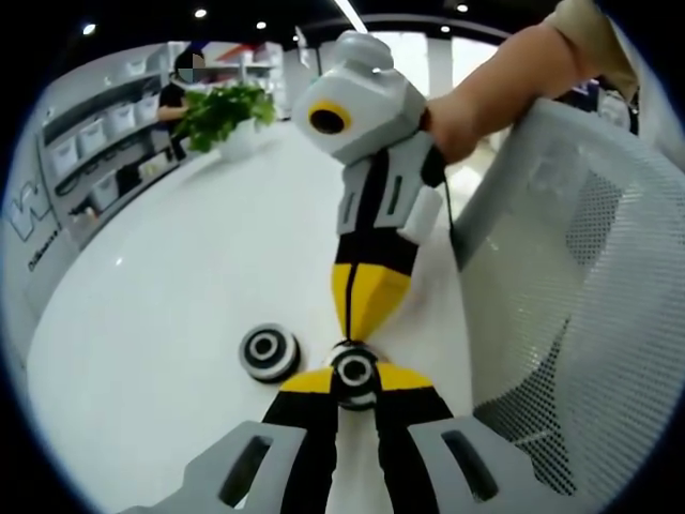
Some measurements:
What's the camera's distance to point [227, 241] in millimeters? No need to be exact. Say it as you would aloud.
Two hundred seventy-two millimetres.
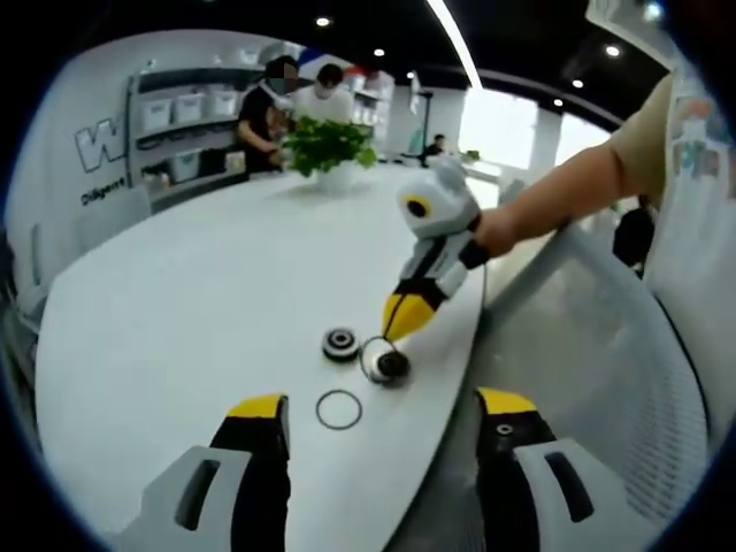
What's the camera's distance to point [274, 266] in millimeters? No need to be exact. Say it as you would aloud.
Four hundred sixteen millimetres.
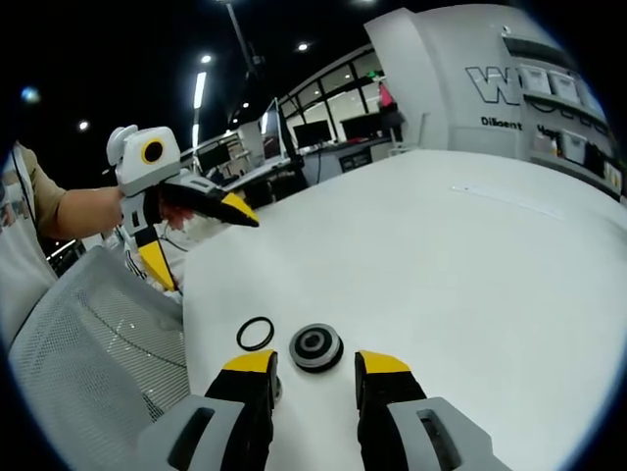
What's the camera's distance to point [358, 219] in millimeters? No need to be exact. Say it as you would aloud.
Three hundred seventy-two millimetres.
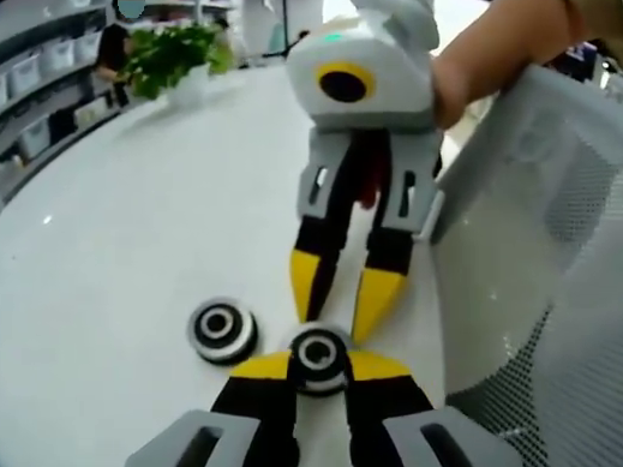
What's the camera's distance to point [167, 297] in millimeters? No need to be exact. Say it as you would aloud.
One hundred seventy-two millimetres.
